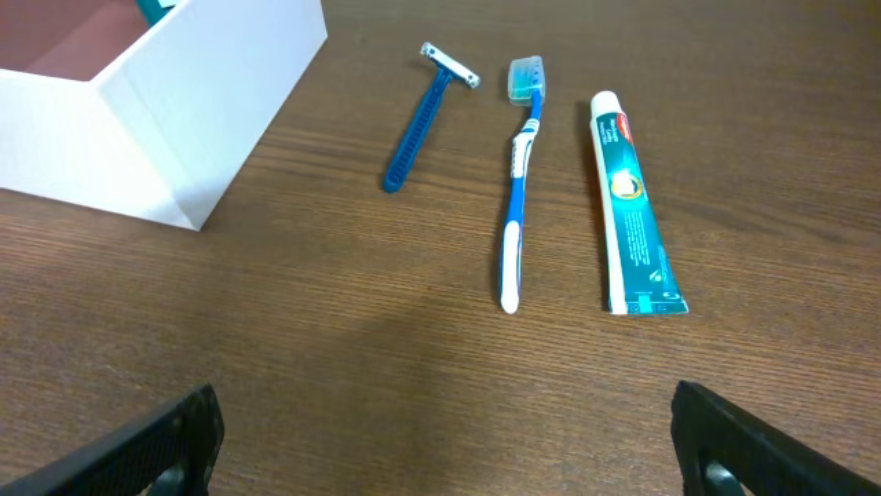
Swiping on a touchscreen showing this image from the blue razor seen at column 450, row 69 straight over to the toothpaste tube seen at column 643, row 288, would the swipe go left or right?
right
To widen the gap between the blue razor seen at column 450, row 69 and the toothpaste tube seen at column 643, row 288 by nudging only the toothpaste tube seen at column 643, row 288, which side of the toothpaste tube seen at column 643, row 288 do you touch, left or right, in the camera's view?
left
